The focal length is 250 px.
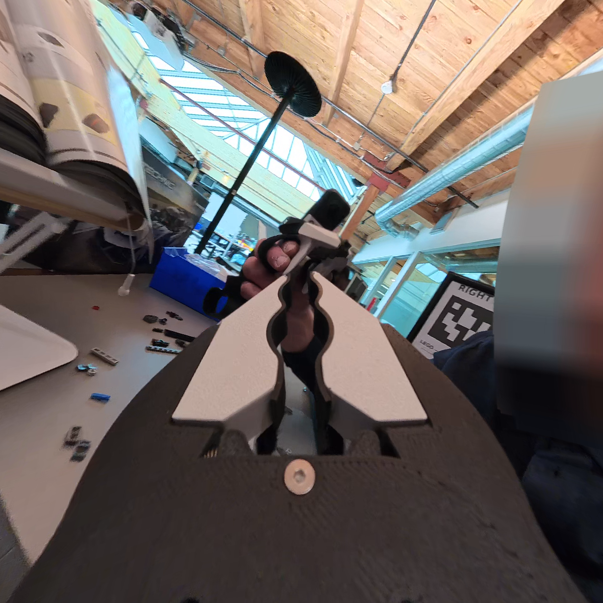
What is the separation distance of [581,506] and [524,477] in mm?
41

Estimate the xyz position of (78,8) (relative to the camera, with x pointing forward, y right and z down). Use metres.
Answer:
(0.224, -0.198, -0.260)

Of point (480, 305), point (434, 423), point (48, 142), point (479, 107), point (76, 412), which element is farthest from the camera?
point (479, 107)

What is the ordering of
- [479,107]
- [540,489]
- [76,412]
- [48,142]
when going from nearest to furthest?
[48,142] < [76,412] < [540,489] < [479,107]

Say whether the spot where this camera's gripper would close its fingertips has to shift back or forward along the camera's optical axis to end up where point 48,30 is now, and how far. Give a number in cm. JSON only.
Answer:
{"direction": "forward", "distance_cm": 3.0}

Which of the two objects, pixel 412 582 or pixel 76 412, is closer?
pixel 412 582

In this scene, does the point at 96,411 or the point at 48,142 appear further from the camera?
the point at 96,411

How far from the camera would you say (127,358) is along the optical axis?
1.090 ft

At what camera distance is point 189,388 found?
71mm

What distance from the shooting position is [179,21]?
335.9 cm

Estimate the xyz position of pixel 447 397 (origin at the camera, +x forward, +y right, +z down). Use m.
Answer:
(0.068, 0.039, 0.026)

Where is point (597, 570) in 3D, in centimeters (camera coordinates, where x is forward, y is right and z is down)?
(20.6, 24.1, 21.9)

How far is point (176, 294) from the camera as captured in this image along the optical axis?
0.620 meters

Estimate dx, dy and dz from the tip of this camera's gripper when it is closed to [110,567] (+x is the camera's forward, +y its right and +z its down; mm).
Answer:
(-113, -30, 56)

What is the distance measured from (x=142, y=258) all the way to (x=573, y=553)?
2.680ft

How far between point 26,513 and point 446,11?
3482 millimetres

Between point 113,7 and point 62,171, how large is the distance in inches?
222.45

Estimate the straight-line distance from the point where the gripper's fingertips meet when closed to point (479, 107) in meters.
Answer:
3.655

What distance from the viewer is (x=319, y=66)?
133.04 inches

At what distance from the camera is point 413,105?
121.78 inches

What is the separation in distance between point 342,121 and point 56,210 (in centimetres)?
474.7

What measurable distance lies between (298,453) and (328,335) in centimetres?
33.5

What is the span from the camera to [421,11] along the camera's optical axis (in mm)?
2193

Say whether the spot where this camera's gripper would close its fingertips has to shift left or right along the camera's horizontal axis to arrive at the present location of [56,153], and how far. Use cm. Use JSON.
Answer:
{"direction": "left", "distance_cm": 17.3}

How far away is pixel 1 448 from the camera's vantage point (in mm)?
176

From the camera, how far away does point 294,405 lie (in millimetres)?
481

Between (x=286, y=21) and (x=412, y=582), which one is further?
(x=286, y=21)
